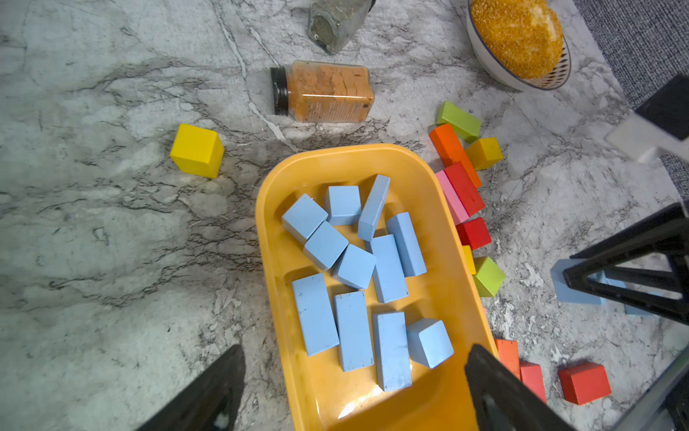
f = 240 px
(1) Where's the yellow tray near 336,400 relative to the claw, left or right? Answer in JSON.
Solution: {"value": "left"}
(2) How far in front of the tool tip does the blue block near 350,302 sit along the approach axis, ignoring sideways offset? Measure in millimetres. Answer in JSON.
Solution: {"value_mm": 101}
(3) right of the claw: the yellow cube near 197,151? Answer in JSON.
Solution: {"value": false}
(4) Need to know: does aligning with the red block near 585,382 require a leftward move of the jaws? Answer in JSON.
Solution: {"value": false}
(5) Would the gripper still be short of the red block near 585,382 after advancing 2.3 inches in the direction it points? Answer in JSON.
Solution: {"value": true}
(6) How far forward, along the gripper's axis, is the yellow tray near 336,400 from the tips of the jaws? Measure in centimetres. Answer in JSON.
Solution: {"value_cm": 5.8}
